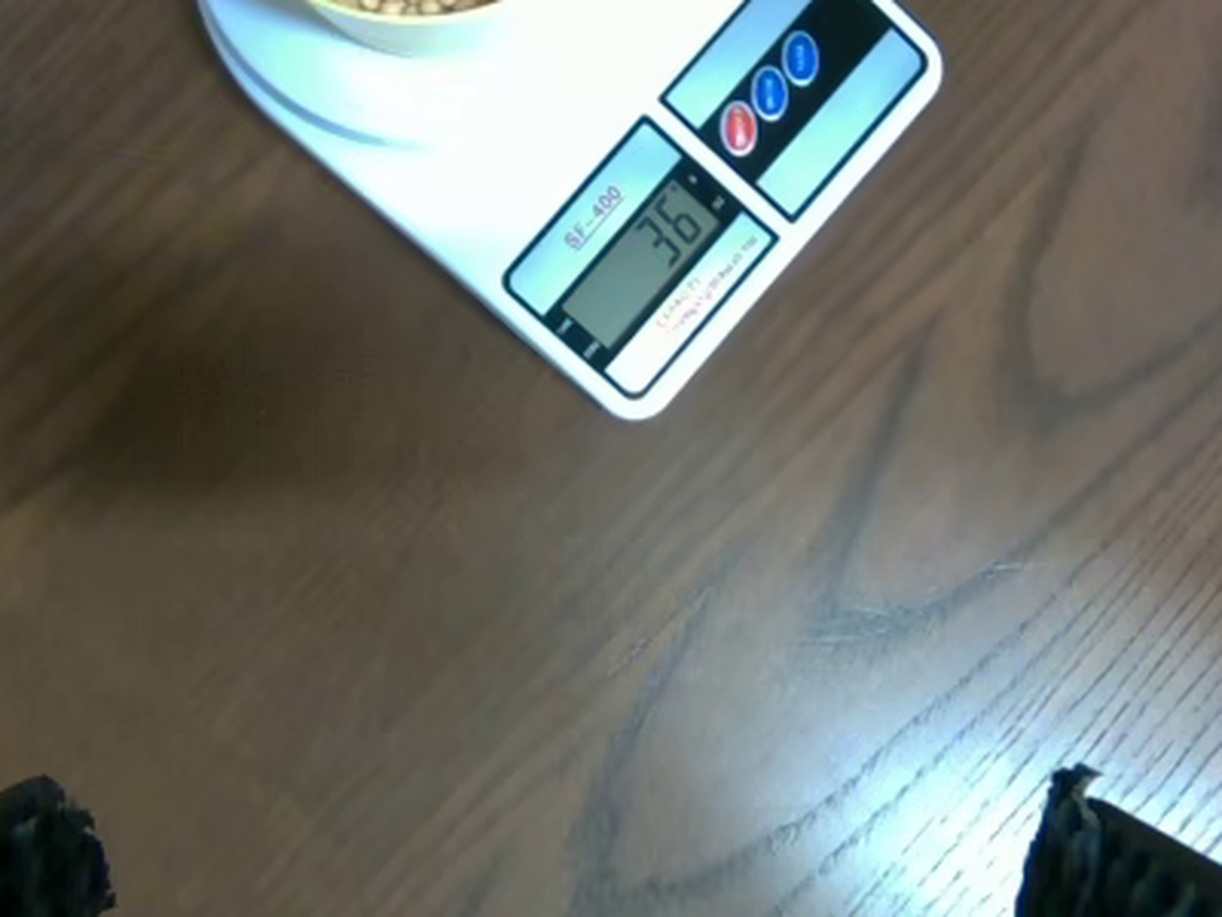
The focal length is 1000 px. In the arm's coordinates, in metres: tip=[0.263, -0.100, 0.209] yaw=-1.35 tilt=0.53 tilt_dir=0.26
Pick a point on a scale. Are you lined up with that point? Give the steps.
Scale: pixel (615, 160)
Going straight down, the gripper lands at: (577, 662)
Error right in the picture ≈ 0.010 m
Error up in the picture ≈ 0.150 m
Picture right, in the arm's axes = (cos(yaw), sin(yaw)) = (cos(-1.35), sin(-1.35)) = (0.219, -0.976)
Picture up, in the arm's axes = (-sin(yaw), cos(yaw)) = (0.976, 0.219)
Move = error right × picture right + error up × picture up = 0.010 × (0.219, -0.976) + 0.150 × (0.976, 0.219) = (0.149, 0.023) m
Target = tip + move = (0.263, -0.100) + (0.149, 0.023) = (0.412, -0.077) m
Length of the move = √(0.149² + 0.023²) = 0.151 m
Lined up (within 0.02 m)? 0.151 ≥ 0.02, so no
